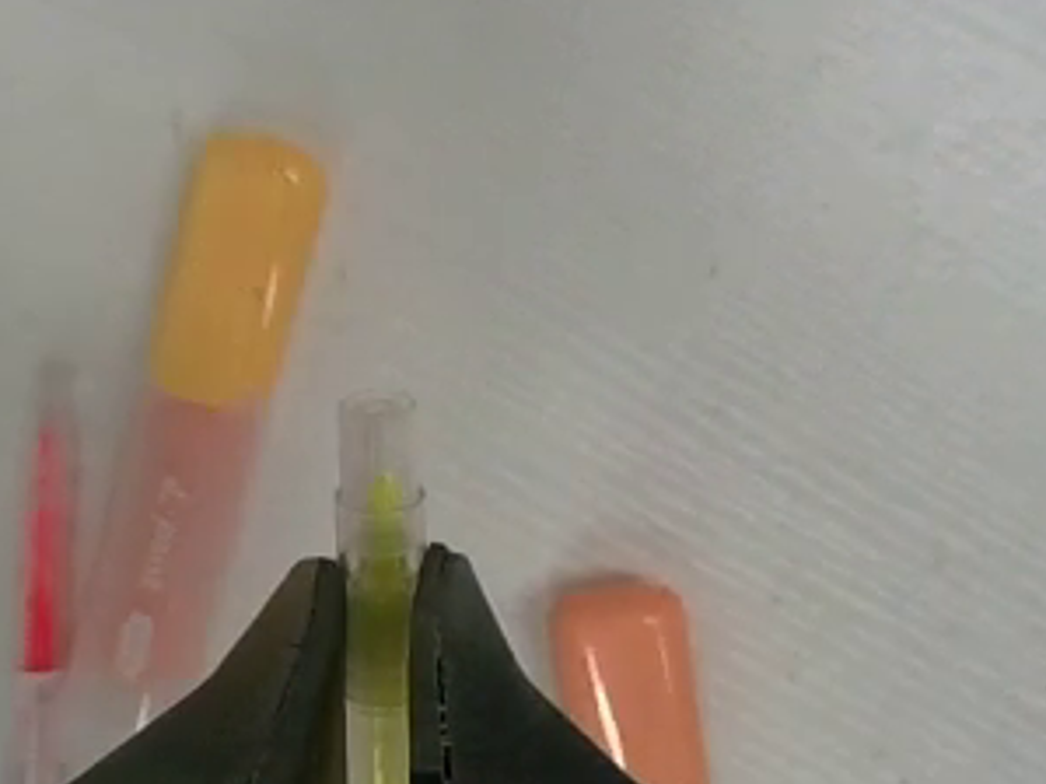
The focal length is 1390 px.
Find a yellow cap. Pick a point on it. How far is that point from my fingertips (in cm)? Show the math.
Where the fingertips would meet: at (388, 588), depth ~ 14.9 cm
Yellow cap: at (257, 187), depth ~ 23.2 cm
Forward = object depth - fingertip depth = 23.2 - 14.9 = 8.3 cm
Right of the fingertips ~ -2.5 cm
Down from the fingertips ~ -5.6 cm
Total distance = sqrt(forward**2 + right**2 + down**2) = sqrt(8.3**2 + (-2.5)**2 + (-5.6)**2) = 10.3 cm
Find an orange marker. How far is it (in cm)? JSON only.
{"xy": [620, 628], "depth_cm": 23.6}
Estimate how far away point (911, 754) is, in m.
0.252
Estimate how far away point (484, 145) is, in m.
0.240
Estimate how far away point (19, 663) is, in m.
0.262
